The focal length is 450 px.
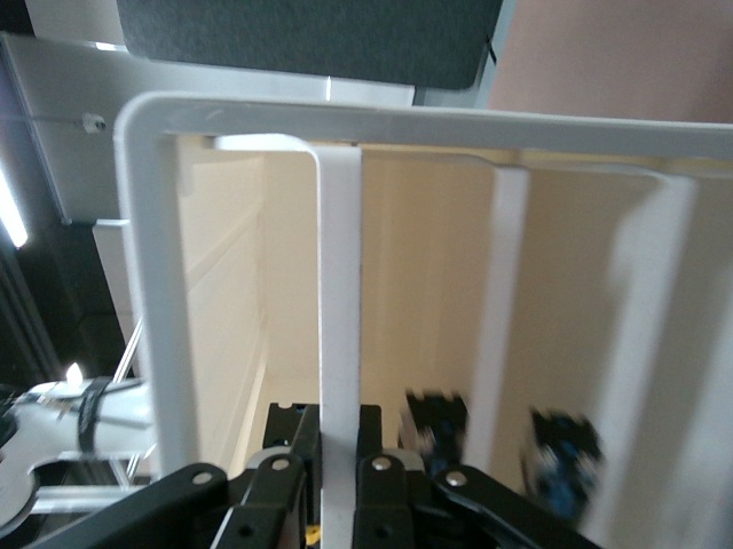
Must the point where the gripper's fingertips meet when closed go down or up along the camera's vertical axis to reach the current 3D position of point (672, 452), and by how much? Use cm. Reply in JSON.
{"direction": "down", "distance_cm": 3.0}

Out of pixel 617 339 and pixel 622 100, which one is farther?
pixel 622 100

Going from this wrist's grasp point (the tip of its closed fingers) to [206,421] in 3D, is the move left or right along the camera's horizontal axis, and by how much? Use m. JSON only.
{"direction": "left", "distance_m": 0.061}

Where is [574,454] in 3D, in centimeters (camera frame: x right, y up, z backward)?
(9.6, -8.2, -20.7)

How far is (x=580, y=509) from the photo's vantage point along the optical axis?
0.211m

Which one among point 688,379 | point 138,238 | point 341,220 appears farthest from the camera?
point 688,379

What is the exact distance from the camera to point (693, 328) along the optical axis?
20.9 cm

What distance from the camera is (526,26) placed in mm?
494

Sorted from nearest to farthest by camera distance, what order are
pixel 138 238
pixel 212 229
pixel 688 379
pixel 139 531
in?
1. pixel 139 531
2. pixel 138 238
3. pixel 212 229
4. pixel 688 379

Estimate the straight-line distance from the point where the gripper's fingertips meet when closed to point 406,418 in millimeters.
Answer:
71

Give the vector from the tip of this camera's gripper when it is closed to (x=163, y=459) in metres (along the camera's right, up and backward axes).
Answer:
(-0.069, -0.007, -0.004)

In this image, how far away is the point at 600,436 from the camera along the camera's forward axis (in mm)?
210

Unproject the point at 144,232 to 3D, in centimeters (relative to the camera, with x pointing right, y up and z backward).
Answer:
(-7.4, 1.5, -14.6)

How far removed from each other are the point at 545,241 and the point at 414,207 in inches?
2.64

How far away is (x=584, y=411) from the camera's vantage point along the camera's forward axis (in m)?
0.224

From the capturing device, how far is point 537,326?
22.2 cm

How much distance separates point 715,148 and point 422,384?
0.551 feet

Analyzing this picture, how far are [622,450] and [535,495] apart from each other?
47 millimetres

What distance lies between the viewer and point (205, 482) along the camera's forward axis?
108 mm

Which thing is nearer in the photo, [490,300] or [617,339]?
[490,300]

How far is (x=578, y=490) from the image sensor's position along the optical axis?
207mm

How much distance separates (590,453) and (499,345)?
7.6 centimetres

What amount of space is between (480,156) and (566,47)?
0.339 metres

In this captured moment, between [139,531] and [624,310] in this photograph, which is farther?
[624,310]

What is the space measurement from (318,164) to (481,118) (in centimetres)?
6.4

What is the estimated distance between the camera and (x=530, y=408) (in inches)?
9.20

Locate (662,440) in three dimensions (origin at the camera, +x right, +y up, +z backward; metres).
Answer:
(0.152, -0.084, -0.229)
